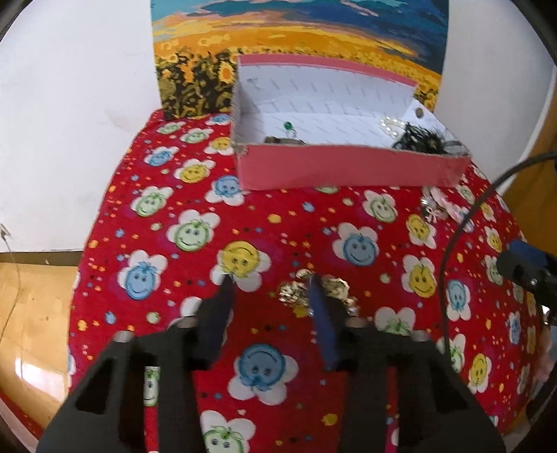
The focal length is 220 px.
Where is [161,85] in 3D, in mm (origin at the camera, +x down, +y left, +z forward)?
(-208, 170, 239)

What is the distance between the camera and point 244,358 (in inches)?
4.39

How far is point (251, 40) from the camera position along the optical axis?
21.9 cm

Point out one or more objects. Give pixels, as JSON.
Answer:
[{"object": "gold bracelet", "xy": [295, 289]}]

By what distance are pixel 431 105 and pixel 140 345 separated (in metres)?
0.52

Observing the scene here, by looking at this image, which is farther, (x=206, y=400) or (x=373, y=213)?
(x=373, y=213)

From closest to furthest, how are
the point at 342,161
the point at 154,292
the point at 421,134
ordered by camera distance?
the point at 154,292, the point at 342,161, the point at 421,134

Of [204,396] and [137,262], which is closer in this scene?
[204,396]

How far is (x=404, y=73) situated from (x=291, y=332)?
41.8 centimetres

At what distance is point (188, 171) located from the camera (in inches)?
8.01

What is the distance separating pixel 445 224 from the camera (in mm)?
182

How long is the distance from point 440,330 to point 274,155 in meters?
0.19

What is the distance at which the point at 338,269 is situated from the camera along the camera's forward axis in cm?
15.1

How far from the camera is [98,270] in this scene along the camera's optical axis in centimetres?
13.2

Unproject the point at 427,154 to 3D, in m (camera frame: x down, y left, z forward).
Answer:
(-0.068, -0.144, 0.167)

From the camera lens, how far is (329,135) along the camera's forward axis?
0.832 ft

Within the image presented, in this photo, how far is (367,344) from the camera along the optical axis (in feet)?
0.21

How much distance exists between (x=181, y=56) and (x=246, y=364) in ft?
1.16
